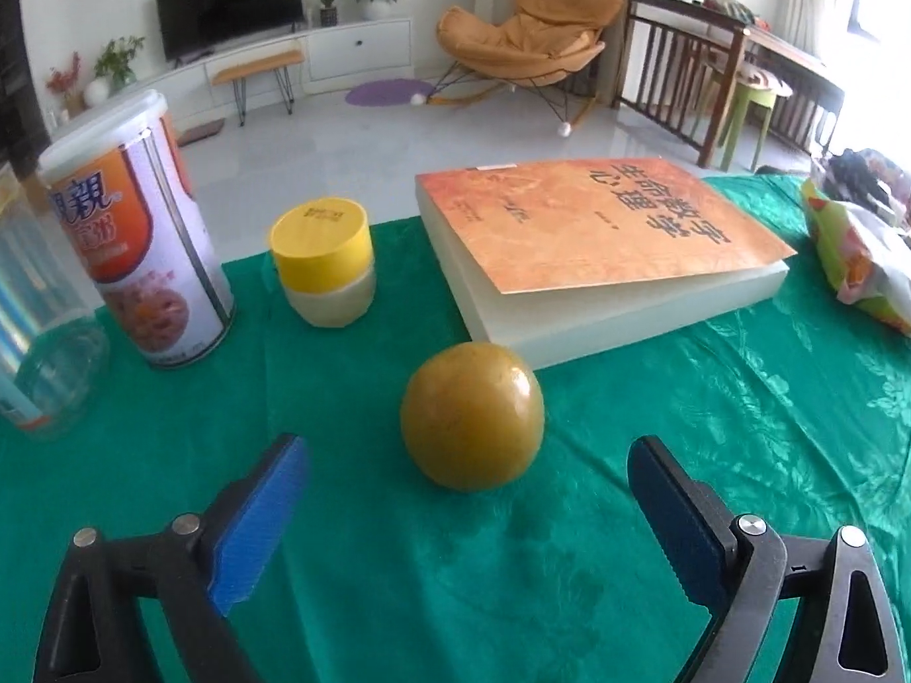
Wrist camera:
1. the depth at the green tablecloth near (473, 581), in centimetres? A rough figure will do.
Around 12 centimetres.
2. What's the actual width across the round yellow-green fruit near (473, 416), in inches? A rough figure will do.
2 inches
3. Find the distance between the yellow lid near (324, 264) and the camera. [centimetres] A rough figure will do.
That's 16 centimetres.
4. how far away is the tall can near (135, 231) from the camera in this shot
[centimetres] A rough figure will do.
It's 12 centimetres away.
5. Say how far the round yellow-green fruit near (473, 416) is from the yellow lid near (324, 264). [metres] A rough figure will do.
0.09 metres
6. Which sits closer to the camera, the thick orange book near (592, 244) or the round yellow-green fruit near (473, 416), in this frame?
The round yellow-green fruit, it seems.
